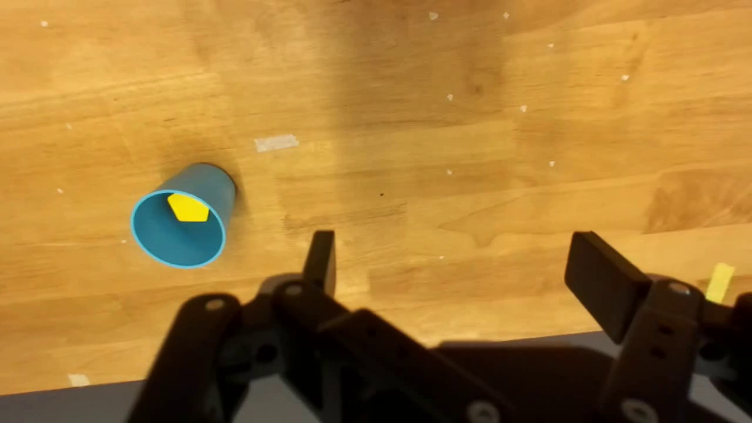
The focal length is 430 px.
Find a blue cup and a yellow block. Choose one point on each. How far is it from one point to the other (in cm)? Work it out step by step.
Blue cup: at (184, 244), depth ≈ 41.0 cm
Yellow block: at (189, 209), depth ≈ 41.7 cm
Difference across the image ≈ 3.4 cm
Depth difference = 41.7 - 41.0 = 0.7 cm
Total distance = sqrt(difference across the image^2 + depth difference^2) = sqrt(3.4^2 + 0.7^2) = 3.5 cm
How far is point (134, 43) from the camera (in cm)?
37.2
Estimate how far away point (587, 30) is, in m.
0.376
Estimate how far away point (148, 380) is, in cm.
8.2
